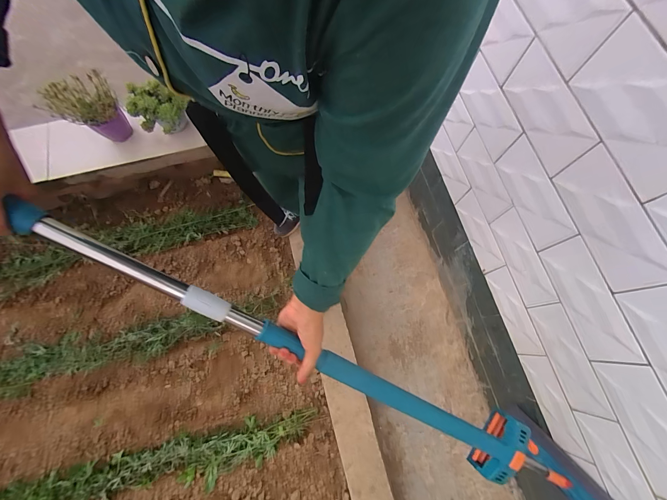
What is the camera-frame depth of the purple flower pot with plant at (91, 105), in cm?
106.6
